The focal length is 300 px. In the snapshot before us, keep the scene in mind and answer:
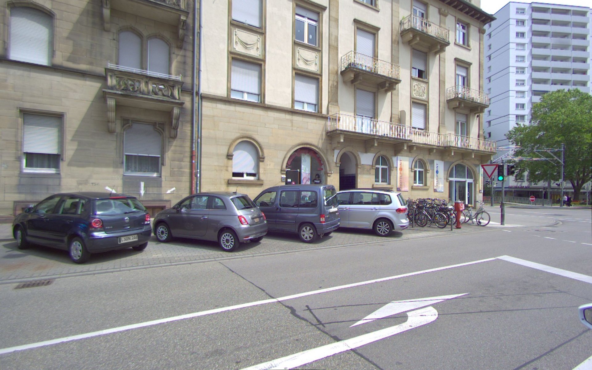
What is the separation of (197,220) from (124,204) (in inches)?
72.0

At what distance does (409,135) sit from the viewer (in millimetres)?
19624

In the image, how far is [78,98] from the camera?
449 inches

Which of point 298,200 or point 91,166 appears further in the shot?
point 91,166

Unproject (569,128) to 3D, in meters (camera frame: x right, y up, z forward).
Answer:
(47.35, 9.92, 53.01)

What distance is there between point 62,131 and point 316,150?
1130 centimetres

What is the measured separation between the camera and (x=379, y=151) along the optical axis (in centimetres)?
1943

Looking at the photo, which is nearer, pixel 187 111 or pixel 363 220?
pixel 363 220

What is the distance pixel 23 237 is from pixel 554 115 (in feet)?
233

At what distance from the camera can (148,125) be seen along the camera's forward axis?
1284 centimetres

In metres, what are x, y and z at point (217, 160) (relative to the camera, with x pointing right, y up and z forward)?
(-3.74, 1.21, 14.08)

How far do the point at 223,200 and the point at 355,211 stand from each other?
522 centimetres

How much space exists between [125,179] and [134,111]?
2.70 metres

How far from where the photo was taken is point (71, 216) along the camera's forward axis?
6.67 meters

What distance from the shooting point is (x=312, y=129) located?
16.8 meters

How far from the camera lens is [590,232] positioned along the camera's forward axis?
11.8 m

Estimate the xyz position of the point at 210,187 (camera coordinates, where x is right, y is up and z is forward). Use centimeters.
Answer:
(-402, 1, 1392)

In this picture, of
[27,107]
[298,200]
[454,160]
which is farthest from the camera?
[454,160]

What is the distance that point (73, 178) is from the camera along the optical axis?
11348 mm

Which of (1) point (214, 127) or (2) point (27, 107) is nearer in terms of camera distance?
(2) point (27, 107)

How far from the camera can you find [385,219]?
36.0 ft

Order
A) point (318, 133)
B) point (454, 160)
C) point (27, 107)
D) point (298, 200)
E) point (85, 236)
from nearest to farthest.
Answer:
1. point (85, 236)
2. point (298, 200)
3. point (27, 107)
4. point (318, 133)
5. point (454, 160)

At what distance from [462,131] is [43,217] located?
86.8ft
